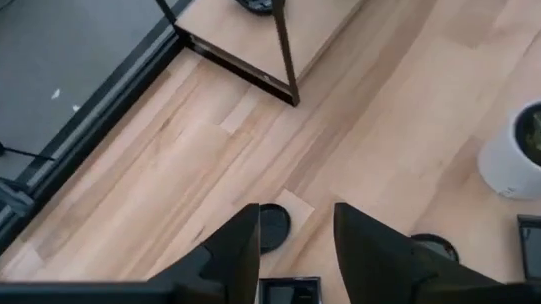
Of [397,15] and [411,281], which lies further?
[397,15]

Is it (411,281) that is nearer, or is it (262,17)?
(411,281)

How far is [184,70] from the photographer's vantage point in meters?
0.464

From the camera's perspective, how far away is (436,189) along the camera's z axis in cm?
33.7

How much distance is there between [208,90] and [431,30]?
297mm

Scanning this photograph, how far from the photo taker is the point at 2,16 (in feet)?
6.495

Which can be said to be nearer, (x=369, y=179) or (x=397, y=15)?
(x=369, y=179)

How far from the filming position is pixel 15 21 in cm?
194.1

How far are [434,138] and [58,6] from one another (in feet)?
7.470

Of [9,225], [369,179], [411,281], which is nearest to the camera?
[411,281]

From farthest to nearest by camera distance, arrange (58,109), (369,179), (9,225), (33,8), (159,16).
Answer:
(33,8), (159,16), (58,109), (9,225), (369,179)

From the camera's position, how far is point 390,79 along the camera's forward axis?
395 millimetres

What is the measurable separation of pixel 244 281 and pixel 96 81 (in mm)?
1821

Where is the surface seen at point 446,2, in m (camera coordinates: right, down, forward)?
(0.227, -0.193, 0.422)

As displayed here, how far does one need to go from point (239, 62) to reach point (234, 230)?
34.7 cm

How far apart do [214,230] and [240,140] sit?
0.372 feet

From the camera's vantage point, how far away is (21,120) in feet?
5.353

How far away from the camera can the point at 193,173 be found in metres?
0.400

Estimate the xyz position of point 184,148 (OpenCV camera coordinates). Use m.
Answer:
(-0.110, -0.004, 0.416)

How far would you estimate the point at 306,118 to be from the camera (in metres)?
0.398

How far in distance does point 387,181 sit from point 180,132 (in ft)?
0.863

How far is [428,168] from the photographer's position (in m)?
0.346

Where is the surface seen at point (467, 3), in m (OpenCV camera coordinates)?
(0.250, -0.189, 0.415)
